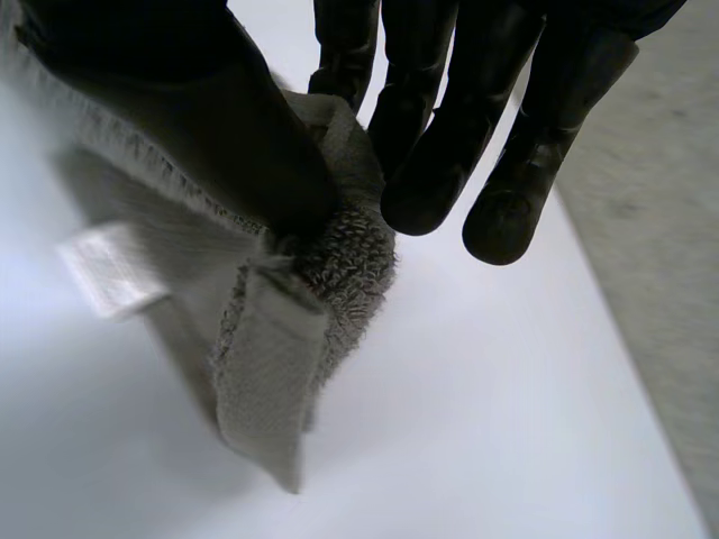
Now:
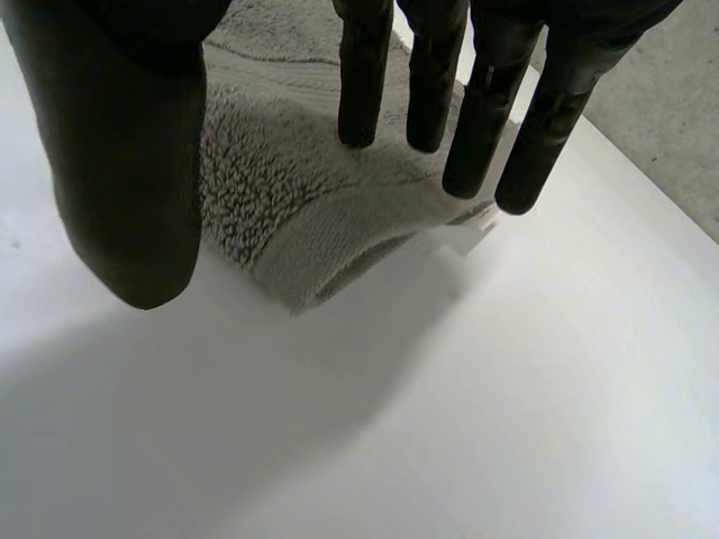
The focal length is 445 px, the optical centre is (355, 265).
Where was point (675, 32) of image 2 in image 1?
[697, 264]
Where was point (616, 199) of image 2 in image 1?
[573, 400]
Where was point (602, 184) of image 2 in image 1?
[569, 382]
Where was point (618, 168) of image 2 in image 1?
[603, 358]
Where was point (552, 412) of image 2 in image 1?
out of view
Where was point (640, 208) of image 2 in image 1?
[596, 409]
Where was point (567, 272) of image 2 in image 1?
[469, 486]
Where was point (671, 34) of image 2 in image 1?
[693, 264]
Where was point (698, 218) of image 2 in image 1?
[662, 419]
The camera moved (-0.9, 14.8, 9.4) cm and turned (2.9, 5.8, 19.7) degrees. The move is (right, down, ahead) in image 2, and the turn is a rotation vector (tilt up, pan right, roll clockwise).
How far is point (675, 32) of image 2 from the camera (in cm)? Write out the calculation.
In image 1: (697, 264)
Lens distortion: small
Without the rotation = (697, 264) rotated by (-2.9, -5.8, -19.7) degrees = (615, 186)
Disparity in y = 186 - 32 = 154 px
Pixels from centre = 186 - 265 = -79 px
Depth = (focal length * move down - pixels from centre * move ahead) / disparity = (445 * 14.8 - (-79) * 9.4) / 154 = (6586 - (-742.6)) / 154 = 7328.6 / 154 = 47.6 cm
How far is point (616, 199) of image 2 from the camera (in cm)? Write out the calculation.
In image 1: (573, 400)
Lens distortion: small
Without the rotation = (573, 400) rotated by (-2.9, -5.8, -19.7) degrees = (557, 346)
Disparity in y = 346 - 199 = 147 px
Pixels from centre = 346 - 265 = 81 px
Depth = (focal length * move down - pixels from centre * move ahead) / disparity = (445 * 14.8 - 81 * 9.4) / 147 = (6586 - 761.4) / 147 = 5824.6 / 147 = 39.6 cm
